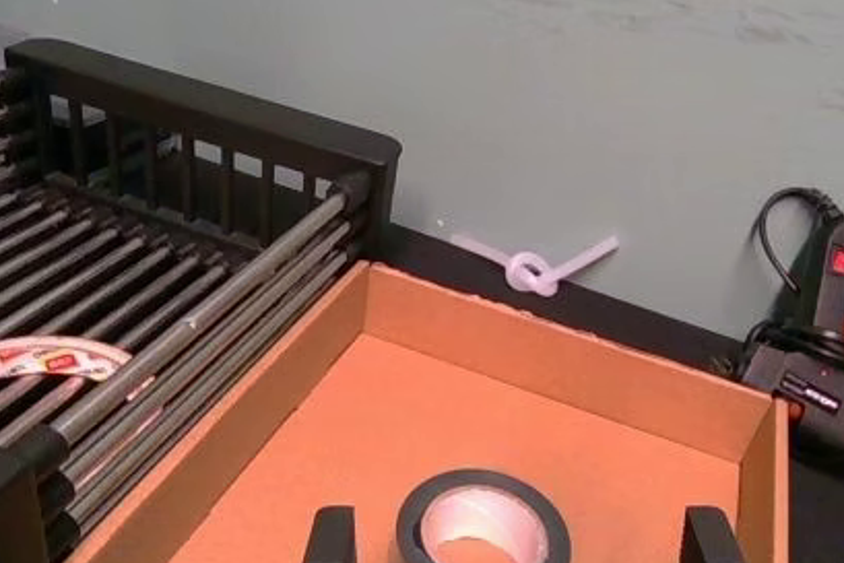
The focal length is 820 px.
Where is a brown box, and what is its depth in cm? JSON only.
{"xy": [407, 380], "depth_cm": 37.5}
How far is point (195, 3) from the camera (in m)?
0.483
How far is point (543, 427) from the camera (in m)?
0.363
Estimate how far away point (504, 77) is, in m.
0.433
